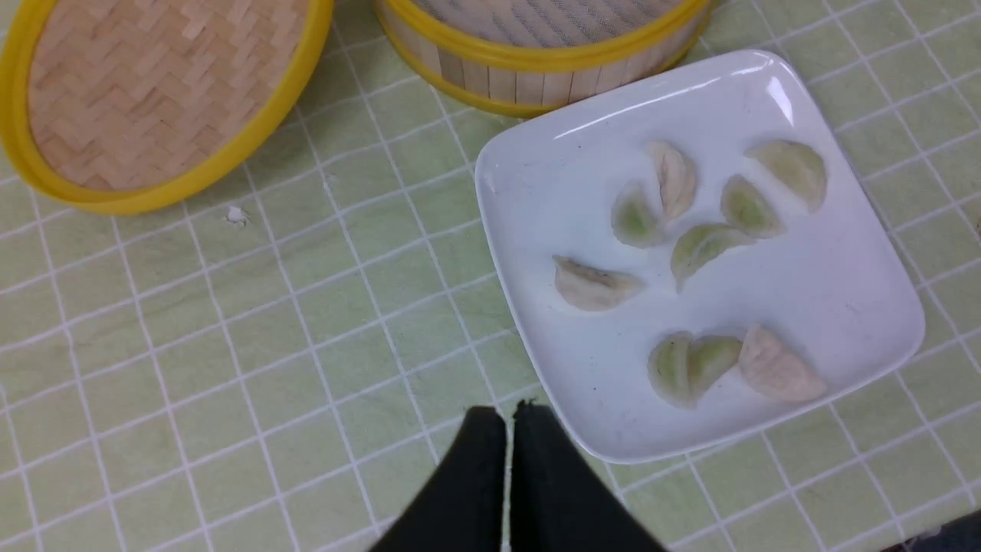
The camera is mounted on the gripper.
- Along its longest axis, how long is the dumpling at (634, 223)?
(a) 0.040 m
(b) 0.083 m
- a
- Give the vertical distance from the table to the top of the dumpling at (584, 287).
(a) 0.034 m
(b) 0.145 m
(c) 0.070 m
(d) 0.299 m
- a
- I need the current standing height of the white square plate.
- 0.022 m
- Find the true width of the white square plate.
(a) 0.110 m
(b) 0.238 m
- b
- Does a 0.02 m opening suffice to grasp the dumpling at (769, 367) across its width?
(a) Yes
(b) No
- b
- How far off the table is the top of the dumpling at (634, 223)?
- 0.016 m
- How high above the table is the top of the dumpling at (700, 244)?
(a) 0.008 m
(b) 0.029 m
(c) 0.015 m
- b
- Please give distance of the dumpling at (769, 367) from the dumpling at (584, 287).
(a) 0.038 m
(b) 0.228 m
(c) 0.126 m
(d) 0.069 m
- c
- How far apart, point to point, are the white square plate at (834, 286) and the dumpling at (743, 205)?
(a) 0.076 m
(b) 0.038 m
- a
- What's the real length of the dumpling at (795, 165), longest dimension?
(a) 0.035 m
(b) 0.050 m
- b
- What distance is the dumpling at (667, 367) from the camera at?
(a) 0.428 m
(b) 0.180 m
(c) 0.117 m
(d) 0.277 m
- a
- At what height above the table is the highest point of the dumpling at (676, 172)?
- 0.020 m
